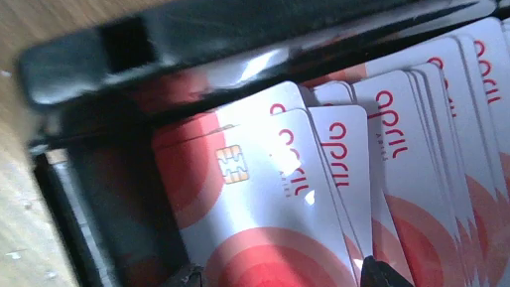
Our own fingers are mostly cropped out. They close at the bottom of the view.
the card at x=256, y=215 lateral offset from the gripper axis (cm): left: 0.9
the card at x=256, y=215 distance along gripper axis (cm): 2.6
